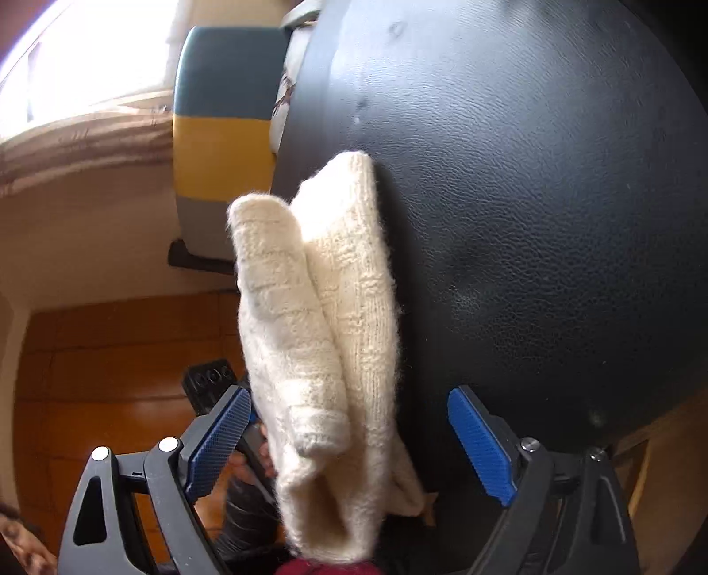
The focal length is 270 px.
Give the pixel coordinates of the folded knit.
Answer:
(319, 335)

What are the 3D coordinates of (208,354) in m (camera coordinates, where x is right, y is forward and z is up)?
(-0.858, 1.503, -0.283)

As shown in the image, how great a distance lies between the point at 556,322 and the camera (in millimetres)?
81

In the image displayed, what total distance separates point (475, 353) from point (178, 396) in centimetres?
161.8

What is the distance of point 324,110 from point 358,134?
11.3 cm

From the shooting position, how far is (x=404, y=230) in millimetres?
166

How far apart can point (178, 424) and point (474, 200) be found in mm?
1608

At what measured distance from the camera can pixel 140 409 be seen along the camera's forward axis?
3.711 ft

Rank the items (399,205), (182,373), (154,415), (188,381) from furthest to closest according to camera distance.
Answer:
(182,373) → (154,415) → (188,381) → (399,205)

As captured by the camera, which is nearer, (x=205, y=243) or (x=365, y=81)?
(x=365, y=81)

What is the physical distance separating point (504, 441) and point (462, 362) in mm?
61

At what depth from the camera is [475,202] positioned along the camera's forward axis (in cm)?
11.2

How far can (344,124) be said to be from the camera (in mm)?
226

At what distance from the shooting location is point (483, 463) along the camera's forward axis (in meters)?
0.075

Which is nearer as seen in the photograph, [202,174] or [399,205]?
[399,205]

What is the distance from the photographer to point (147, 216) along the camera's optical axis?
115.2 centimetres

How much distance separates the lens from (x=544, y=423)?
0.082m

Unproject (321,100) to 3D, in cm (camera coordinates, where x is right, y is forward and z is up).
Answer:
(-3.4, 27.0, 26.5)
